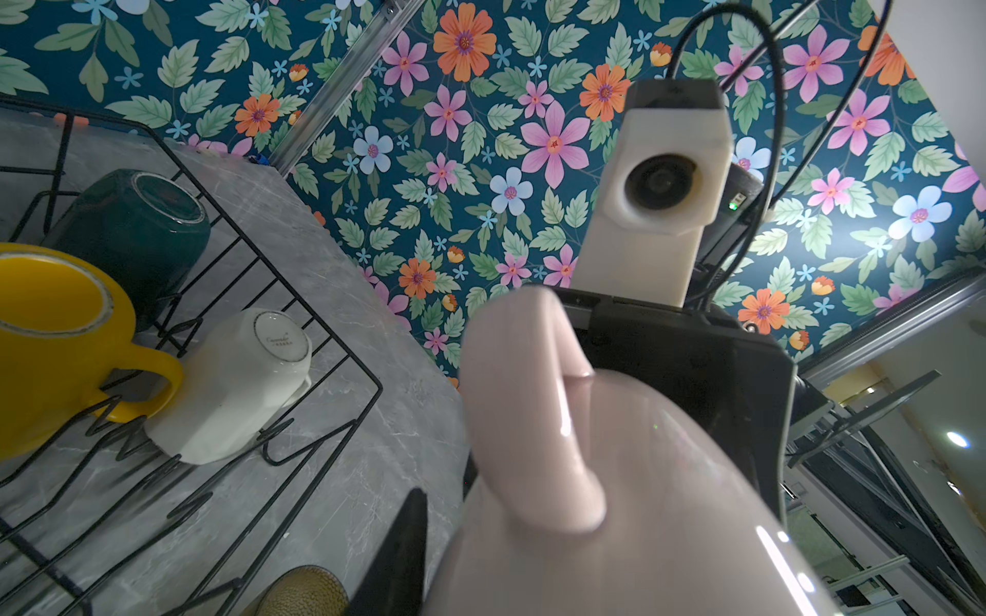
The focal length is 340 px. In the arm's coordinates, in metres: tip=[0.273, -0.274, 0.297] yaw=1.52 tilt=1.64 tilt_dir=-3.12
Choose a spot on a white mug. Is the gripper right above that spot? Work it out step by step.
White mug: pixel (239, 385)
Spot straight below the gripper: below the picture
Offset right in the picture ~ -0.079 m
Offset up in the picture ~ 0.144 m
Picture right, in the arm's axes = (cos(yaw), sin(yaw)) = (cos(1.52), sin(1.52)) = (0.051, 0.999)
Picture up, in the arm's axes = (-sin(yaw), cos(yaw)) = (-0.999, 0.051)
Move = offset right * picture right + offset up * picture up = -0.079 * (0.051, 0.999) + 0.144 * (-0.999, 0.051) = (-0.148, -0.072) m
New position = tip + move = (0.273, -0.274) + (-0.148, -0.072) = (0.125, -0.346) m
Distance to move = sqrt((-0.148)**2 + (-0.072)**2) = 0.165 m
Lined up (within 0.02 m)? 0.165 >= 0.02, so no
